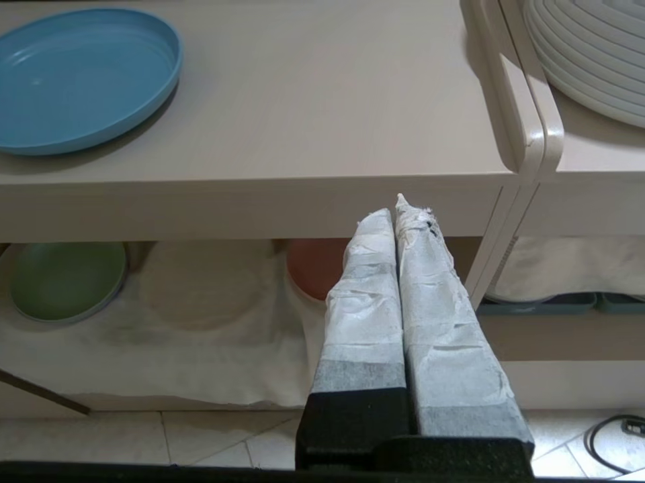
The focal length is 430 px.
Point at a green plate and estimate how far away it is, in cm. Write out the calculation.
Position in the image: (64, 279)
Endpoints: (9, 283), (123, 283)
Apparent size = 123 - 9 = 114 px
Physical size ~ 20.1 cm
Distance = focal length * physical size / apparent size = 430 * 20.1 / 114 = 75.8 cm
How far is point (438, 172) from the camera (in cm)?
32.9
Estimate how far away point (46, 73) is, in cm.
39.9
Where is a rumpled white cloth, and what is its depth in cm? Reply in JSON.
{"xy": [148, 355], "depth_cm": 72.9}
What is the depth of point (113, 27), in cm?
42.4
